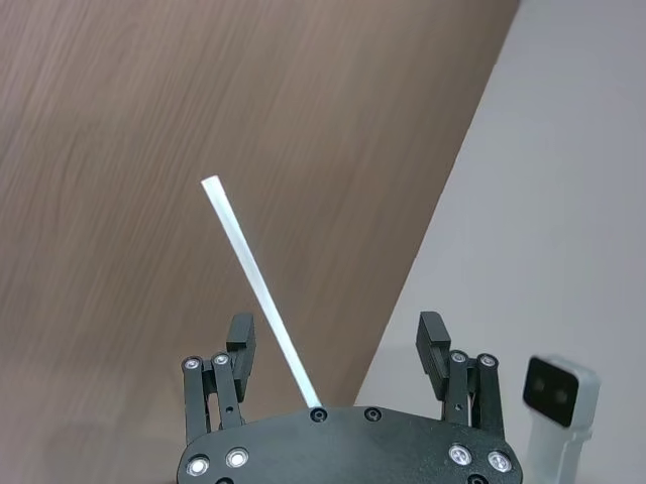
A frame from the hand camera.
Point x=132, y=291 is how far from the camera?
37.4 cm

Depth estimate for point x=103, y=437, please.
40.6 cm

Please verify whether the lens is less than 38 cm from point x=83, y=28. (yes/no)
Yes

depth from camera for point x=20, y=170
27.4 cm

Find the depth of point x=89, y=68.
28.2 cm

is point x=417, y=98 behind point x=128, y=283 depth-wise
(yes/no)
Yes

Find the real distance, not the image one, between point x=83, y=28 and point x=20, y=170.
10.8 cm

